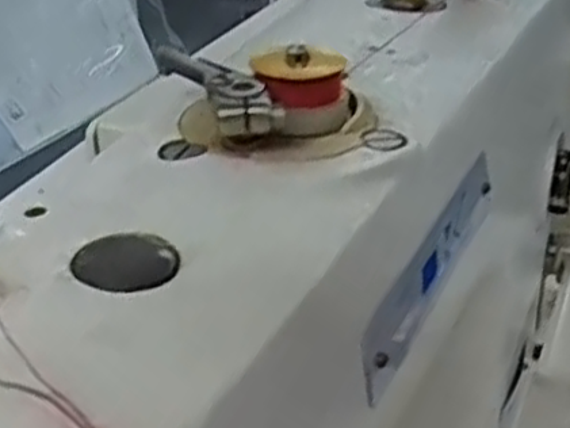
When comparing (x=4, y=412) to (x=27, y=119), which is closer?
(x=4, y=412)

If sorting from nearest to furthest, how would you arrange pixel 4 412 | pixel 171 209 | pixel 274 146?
pixel 4 412
pixel 171 209
pixel 274 146

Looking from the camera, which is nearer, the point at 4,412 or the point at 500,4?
the point at 4,412

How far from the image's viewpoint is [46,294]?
169mm

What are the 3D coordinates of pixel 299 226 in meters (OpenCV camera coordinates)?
(0.003, 0.003, 0.196)

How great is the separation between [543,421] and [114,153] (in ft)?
0.866

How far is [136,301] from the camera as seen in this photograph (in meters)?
0.169

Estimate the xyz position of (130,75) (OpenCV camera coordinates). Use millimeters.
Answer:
(-114, -103, 681)

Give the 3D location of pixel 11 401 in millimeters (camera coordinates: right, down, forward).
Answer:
(-42, 29, 143)

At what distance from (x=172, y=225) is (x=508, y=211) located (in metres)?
0.270

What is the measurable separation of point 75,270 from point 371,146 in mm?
84

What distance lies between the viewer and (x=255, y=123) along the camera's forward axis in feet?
0.708

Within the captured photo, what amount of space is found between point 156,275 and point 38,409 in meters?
0.041

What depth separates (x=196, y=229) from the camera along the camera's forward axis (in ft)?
0.629

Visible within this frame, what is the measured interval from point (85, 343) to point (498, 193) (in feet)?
0.972

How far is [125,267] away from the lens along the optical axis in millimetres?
178

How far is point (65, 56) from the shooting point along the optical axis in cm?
63.7

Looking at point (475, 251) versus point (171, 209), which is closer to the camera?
point (171, 209)

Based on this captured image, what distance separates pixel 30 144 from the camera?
594mm

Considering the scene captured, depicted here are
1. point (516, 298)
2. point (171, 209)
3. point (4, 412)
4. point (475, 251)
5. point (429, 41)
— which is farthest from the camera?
point (516, 298)

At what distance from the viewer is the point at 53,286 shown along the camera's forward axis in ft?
0.562

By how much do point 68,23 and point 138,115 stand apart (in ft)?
1.225

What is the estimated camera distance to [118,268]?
176mm
